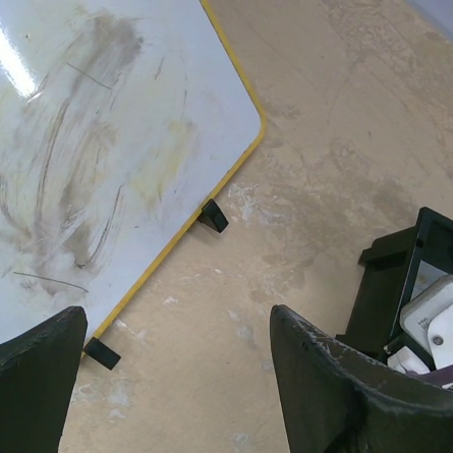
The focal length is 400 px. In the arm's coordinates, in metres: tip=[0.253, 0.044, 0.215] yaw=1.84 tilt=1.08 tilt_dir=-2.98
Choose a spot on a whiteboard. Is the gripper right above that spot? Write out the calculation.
Whiteboard: at (52, 137)
Where the gripper would land: (139, 330)
Gap right in the picture ≈ -0.069 m
Gap up in the picture ≈ 0.120 m
Picture right, in the arm's axes = (cos(yaw), sin(yaw)) = (cos(1.84), sin(1.84)) = (-0.266, 0.964)
Picture up, in the arm's axes = (-sin(yaw), cos(yaw)) = (-0.964, -0.266)
Move = gap right × picture right + gap up × picture up = -0.069 × (-0.266, 0.964) + 0.120 × (-0.964, -0.266) = (-0.097, -0.098) m
New position = tip + move = (0.253, 0.044) + (-0.097, -0.098) = (0.156, -0.054) m
Distance to move = √((-0.097)² + (-0.098)²) = 0.138 m
Lined up (within 0.02 m)? 0.138 ≥ 0.02, so no
